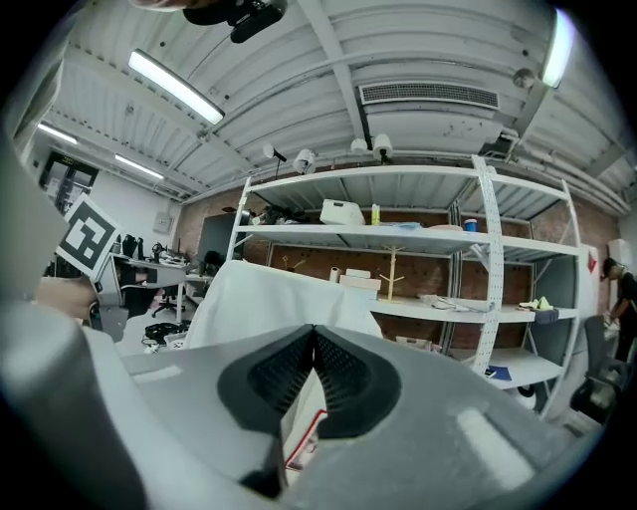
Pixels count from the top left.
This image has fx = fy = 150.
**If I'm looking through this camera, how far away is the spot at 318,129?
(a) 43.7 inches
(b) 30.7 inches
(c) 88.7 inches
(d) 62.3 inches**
(d)

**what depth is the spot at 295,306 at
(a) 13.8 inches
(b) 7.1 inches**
(b)

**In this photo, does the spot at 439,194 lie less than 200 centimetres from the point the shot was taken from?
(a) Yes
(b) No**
(a)

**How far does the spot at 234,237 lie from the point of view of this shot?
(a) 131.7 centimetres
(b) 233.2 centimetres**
(a)

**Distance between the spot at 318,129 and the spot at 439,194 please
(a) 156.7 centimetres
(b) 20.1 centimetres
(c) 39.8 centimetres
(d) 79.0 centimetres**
(a)

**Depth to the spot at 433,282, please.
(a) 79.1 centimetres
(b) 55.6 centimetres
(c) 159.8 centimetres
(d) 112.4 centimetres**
(d)

